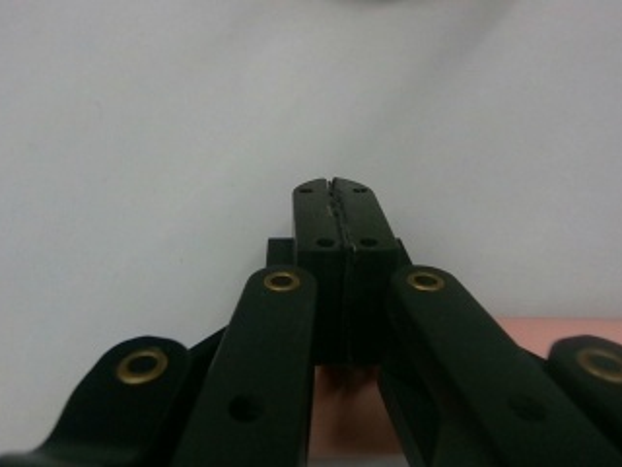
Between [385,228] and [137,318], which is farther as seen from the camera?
[137,318]

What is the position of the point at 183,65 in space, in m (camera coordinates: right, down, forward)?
(-0.051, -0.068, 0.169)

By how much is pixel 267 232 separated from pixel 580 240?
8.6 centimetres

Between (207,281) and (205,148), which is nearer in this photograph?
(207,281)

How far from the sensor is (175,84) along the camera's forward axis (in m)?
0.165

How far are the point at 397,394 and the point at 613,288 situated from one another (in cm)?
6.7

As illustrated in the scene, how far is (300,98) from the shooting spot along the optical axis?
15.0 centimetres

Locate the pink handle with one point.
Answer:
(609, 329)

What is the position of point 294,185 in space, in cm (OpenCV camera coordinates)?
(-0.5, -1.5, 13.5)

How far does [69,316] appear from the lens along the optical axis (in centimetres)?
13.0

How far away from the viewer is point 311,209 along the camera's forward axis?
0.098 metres

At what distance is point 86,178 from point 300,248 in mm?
109

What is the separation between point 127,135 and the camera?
158 mm

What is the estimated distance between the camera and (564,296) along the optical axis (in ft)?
0.350

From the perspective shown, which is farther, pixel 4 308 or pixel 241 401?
pixel 4 308

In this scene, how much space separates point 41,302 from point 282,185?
8.7 cm

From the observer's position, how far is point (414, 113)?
13.8 centimetres

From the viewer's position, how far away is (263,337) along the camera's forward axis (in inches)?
2.48
